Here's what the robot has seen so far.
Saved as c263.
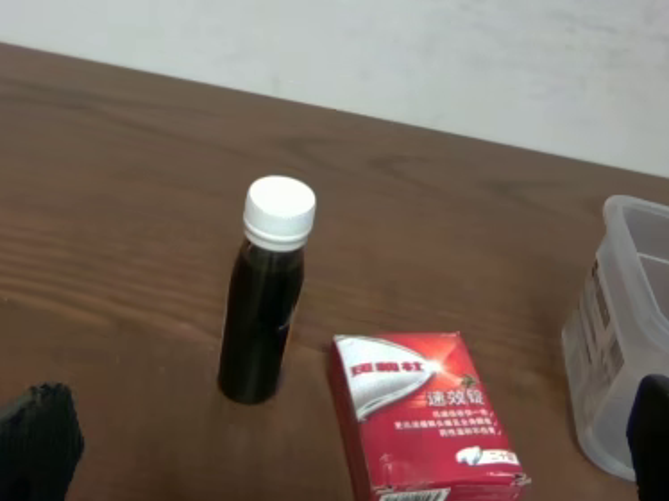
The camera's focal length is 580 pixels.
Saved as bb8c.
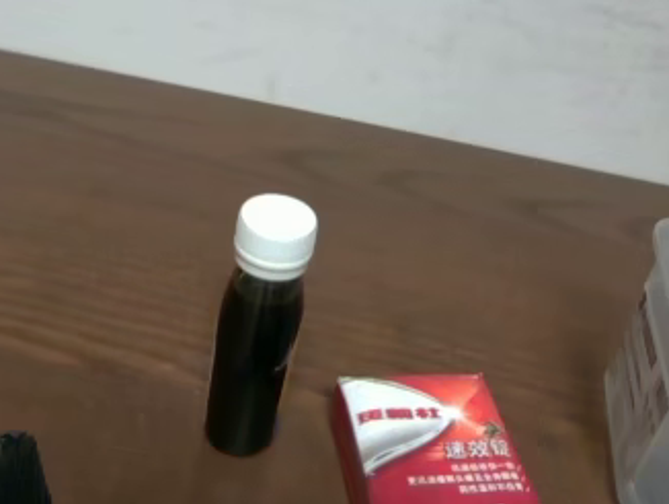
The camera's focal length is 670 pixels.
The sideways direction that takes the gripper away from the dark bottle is right.
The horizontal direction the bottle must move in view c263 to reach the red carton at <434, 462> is right.
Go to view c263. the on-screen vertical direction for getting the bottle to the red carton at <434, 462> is down
